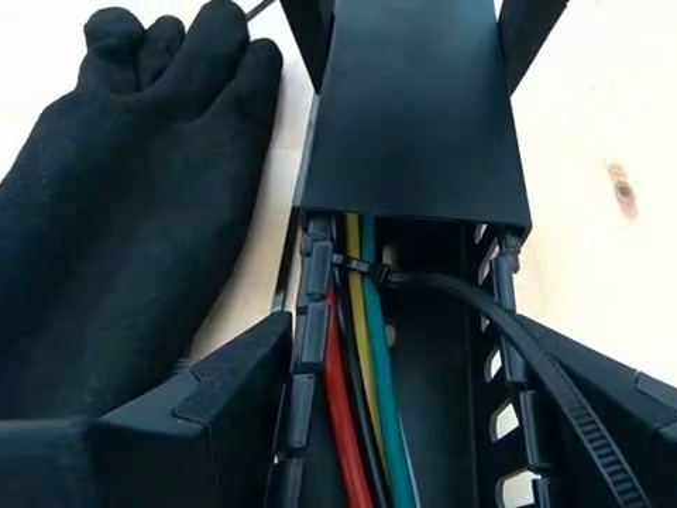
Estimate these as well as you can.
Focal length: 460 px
Which is farther out, the flat cover at (412, 113) or the loose black strip at (547, 366)? Reply in plain English.
=> Comparing the loose black strip at (547, 366) and the flat cover at (412, 113), the more distant object is the flat cover.
Tell me the depth offset from point (463, 370) to point (545, 249). [mm] Reply in plain English.
=> The range offset of point (545, 249) beyond point (463, 370) is 30 mm.
What is the depth value of point (158, 357), in mm? Reply in plain English.
=> Point (158, 357) appears at a camera distance of 120 mm.
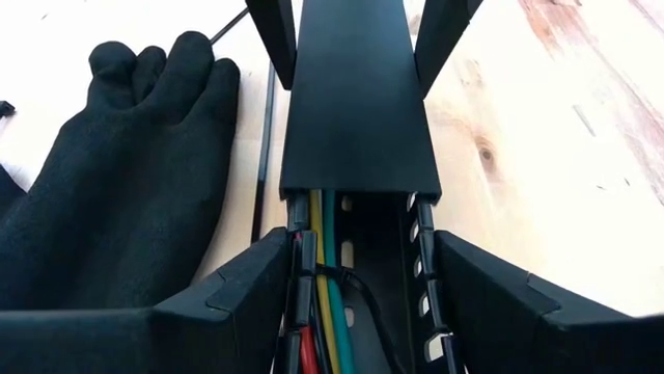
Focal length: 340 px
Which is farther out, the flat black lid at (357, 99) or point (643, 49)? Reply in plain English.
=> Comparing point (643, 49) and the flat black lid at (357, 99), the more distant object is point (643, 49).
Tell me the depth offset from point (487, 344) to the black glove-like cloth at (114, 178). [mm] Reply in plain English.
=> The range offset of the black glove-like cloth at (114, 178) beyond point (487, 344) is 60 mm.
What is the depth value of point (173, 166), in mm? Reply in plain English.
=> Point (173, 166) appears at a camera distance of 146 mm.
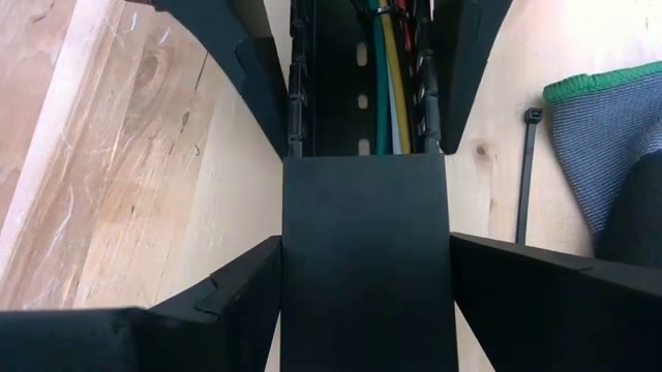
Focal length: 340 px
Which is farther out, point (115, 50) or point (575, 147)? Reply in plain English.
=> Comparing point (575, 147) and point (115, 50), the more distant object is point (115, 50).
Tell me the depth offset from point (402, 206) to point (35, 159). [mm] Reply in plain English.
=> The range offset of point (35, 159) beyond point (402, 206) is 62 mm.
What is the depth value of the slotted duct at (361, 84), in mm? Reply in plain English.
=> The slotted duct at (361, 84) appears at a camera distance of 137 mm.
